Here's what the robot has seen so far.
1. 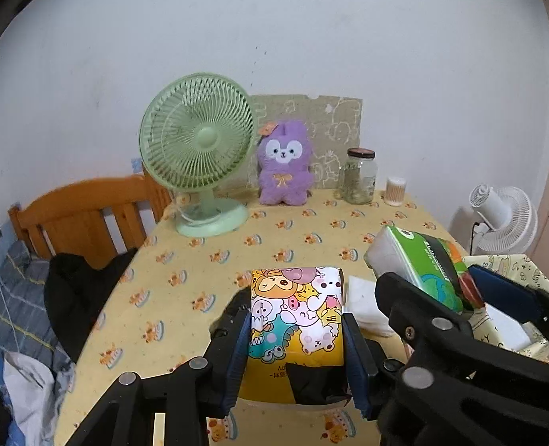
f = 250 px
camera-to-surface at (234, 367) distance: 3.0 inches.
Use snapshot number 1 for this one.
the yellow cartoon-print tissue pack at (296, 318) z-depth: 4.2 inches.
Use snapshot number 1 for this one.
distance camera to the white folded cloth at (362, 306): 10.6 inches.
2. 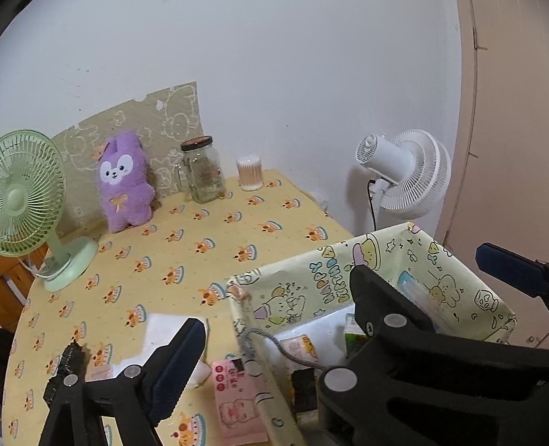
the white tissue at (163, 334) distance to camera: 8.6 inches.
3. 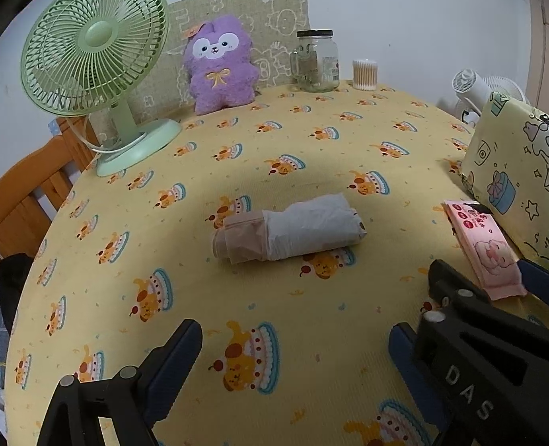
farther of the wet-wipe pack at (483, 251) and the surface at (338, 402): The wet-wipe pack at (483, 251).
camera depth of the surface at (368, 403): 3.2 inches.
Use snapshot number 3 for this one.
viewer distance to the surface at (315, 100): 15.8 inches.
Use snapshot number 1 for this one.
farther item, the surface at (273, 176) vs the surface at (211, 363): The surface at (273, 176).
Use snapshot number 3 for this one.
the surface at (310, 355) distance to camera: 4.1 inches.
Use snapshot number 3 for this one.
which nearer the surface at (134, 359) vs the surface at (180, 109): The surface at (134, 359).
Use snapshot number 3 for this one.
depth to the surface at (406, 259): 5.3 inches.
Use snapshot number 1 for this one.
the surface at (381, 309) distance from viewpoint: 3.9 inches.
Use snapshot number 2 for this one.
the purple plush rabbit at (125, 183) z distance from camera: 18.2 inches.
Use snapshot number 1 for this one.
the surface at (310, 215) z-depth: 22.3 inches.
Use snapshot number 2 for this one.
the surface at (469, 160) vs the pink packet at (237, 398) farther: The surface at (469, 160).
